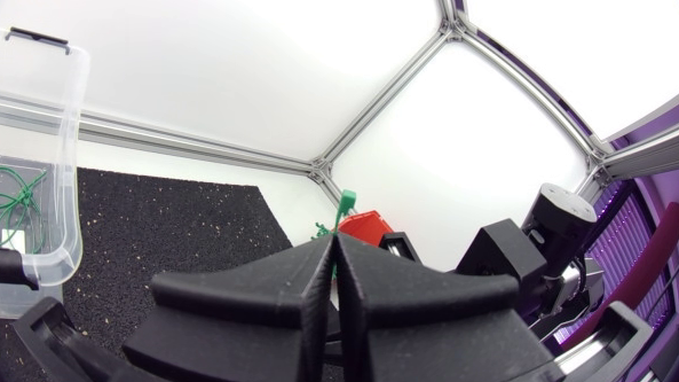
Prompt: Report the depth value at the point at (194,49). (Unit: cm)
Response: 36.7 centimetres

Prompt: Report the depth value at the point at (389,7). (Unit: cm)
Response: 55.4 centimetres

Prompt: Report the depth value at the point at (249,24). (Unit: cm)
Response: 39.6 centimetres

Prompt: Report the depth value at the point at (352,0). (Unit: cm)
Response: 47.9 centimetres

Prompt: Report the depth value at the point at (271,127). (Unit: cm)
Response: 67.6 centimetres

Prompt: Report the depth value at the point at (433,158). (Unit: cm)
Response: 80.4 centimetres

